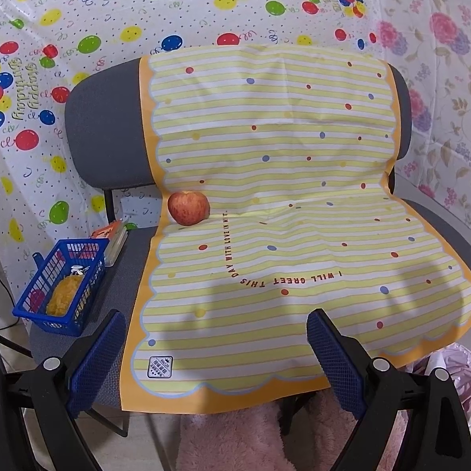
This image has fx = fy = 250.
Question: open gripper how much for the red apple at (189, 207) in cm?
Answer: 8.2

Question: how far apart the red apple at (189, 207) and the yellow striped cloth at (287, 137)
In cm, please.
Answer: 23.8

